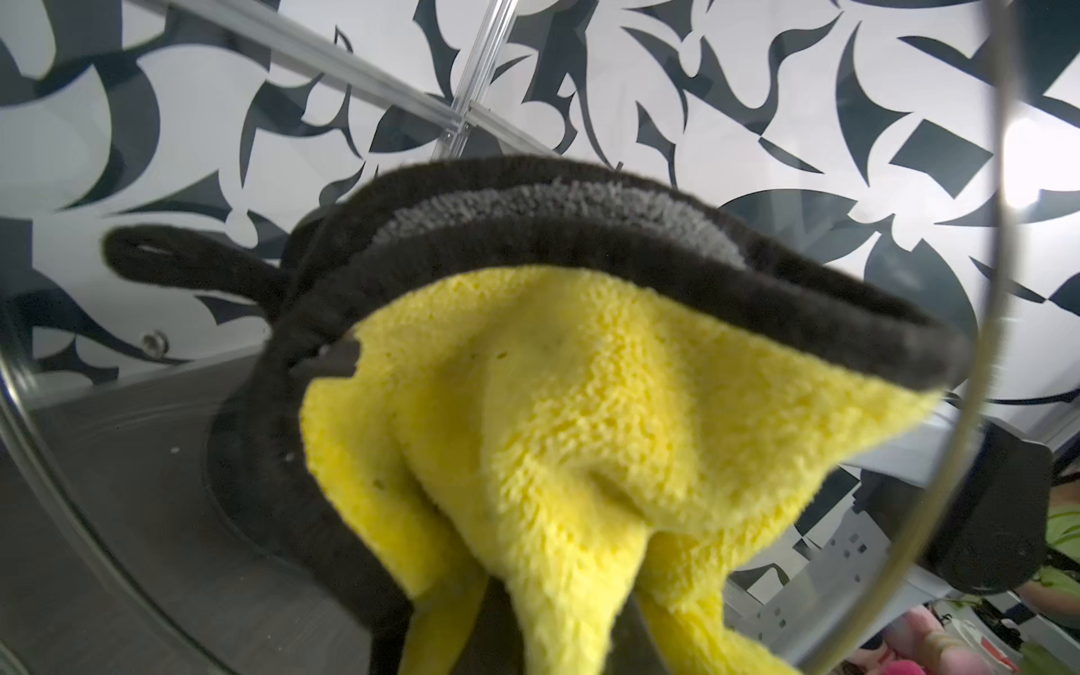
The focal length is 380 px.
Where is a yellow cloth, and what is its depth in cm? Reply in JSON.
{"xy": [560, 432], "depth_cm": 5.9}
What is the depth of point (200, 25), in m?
0.369
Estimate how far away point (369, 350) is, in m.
0.074
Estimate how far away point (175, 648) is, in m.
0.300
